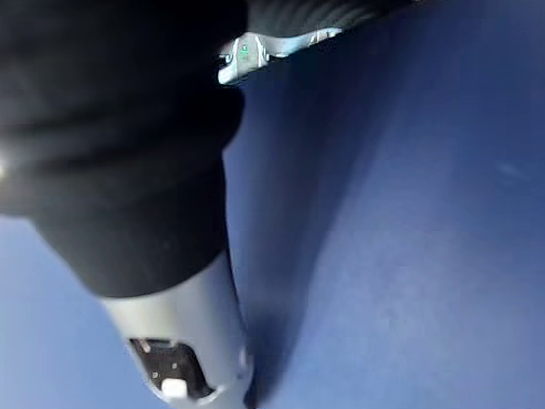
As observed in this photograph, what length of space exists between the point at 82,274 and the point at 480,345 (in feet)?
0.327

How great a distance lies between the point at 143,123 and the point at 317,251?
6.3 centimetres

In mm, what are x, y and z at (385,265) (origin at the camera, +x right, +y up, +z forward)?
(31, -17, 97)

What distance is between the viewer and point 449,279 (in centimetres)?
9.5

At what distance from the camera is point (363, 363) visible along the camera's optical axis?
0.097 meters

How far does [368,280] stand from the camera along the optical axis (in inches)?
3.89

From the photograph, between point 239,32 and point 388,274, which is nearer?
point 239,32

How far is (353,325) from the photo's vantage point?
9.9 centimetres

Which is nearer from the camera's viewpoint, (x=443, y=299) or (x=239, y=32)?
(x=239, y=32)

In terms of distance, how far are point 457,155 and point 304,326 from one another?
64 mm

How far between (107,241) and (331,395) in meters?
0.079

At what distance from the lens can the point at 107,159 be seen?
0.178ft

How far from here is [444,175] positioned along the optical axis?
3.76 inches

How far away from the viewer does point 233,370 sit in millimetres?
81

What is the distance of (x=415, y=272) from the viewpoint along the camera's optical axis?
0.096 m

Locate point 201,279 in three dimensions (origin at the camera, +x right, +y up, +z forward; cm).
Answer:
(-1.5, -1.6, 6.8)

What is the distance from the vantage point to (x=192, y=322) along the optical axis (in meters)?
0.070

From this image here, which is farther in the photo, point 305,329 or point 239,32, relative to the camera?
point 305,329

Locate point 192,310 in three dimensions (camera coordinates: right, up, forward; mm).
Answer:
(-17, -23, 69)

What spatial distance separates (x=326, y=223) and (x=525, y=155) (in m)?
0.052

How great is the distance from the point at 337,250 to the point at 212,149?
0.172 ft
